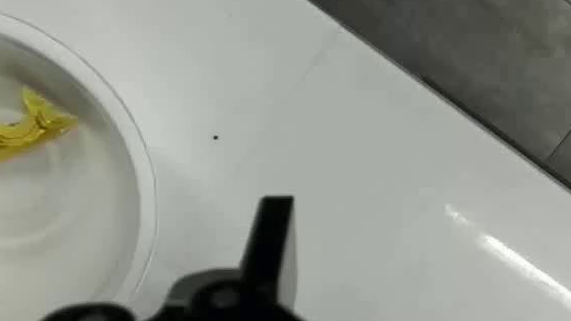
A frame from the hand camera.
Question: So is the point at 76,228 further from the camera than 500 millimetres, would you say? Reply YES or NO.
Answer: NO

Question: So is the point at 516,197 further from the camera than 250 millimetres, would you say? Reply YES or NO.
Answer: YES

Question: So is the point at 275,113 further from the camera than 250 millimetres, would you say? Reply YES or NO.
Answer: YES

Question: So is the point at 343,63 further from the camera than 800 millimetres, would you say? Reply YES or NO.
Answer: NO

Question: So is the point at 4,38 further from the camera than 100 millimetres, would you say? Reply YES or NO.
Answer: YES

